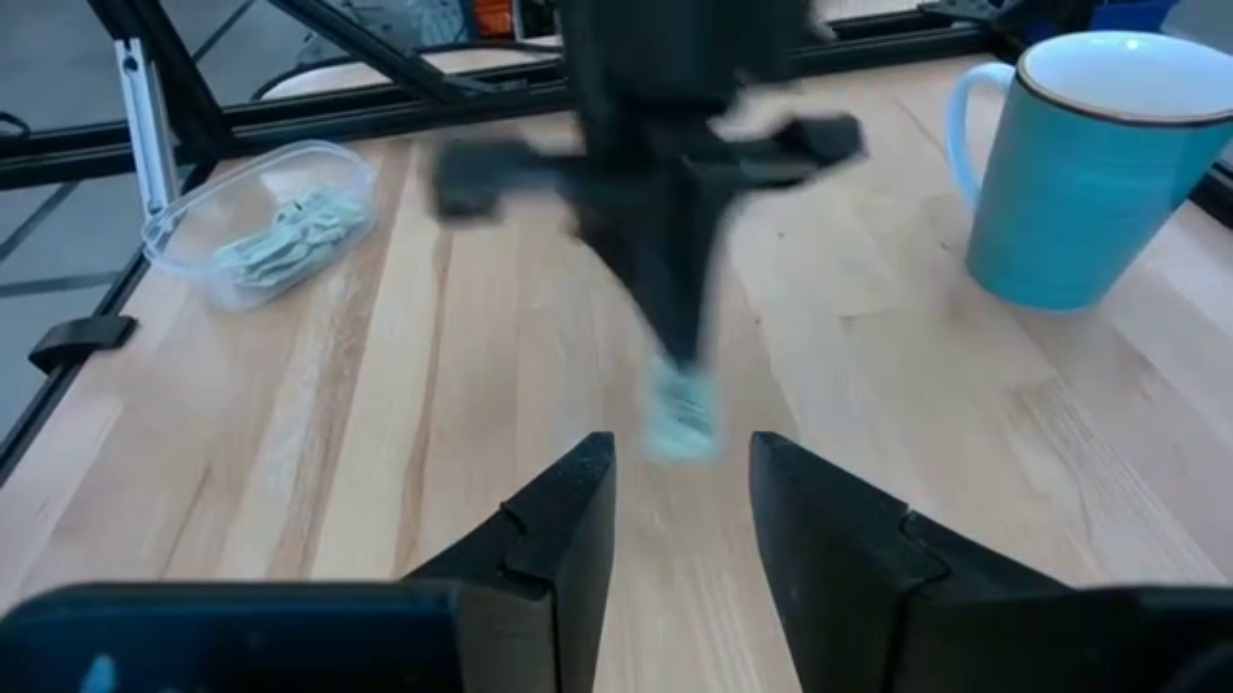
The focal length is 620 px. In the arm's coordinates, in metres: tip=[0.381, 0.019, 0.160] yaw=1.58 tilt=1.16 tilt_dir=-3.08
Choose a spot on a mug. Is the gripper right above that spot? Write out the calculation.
Mug: pixel (1114, 126)
Where the gripper would land: below the picture
Gap right in the picture ≈ 0.197 m
Gap up in the picture ≈ 0.192 m
Picture right, in the arm's axes = (cos(yaw), sin(yaw)) = (cos(1.58), sin(1.58)) = (-0.009, 1.000)
Picture up, in the arm's axes = (-sin(yaw), cos(yaw)) = (-1.000, -0.009)
Move = gap right × picture right + gap up × picture up = 0.197 × (-0.009, 1.000) + 0.192 × (-1.000, -0.009) = (-0.194, 0.195) m
Target = tip + move = (0.381, 0.019) + (-0.194, 0.195) = (0.187, 0.214) m
Length of the move = √((-0.194)² + 0.195²) = 0.275 m
Lined up (within 0.02 m)? 0.275 ≥ 0.02, so no
